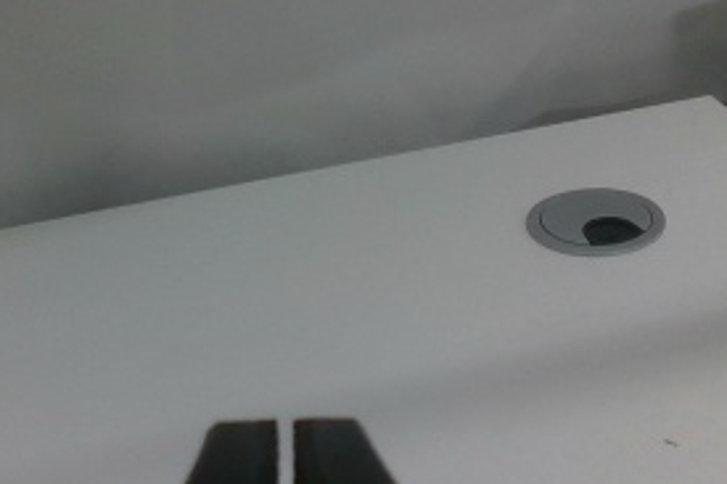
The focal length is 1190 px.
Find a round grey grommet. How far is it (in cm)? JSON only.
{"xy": [596, 220], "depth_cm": 52.2}
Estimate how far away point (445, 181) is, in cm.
57.7
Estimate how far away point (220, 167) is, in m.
0.625
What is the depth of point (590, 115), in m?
0.668
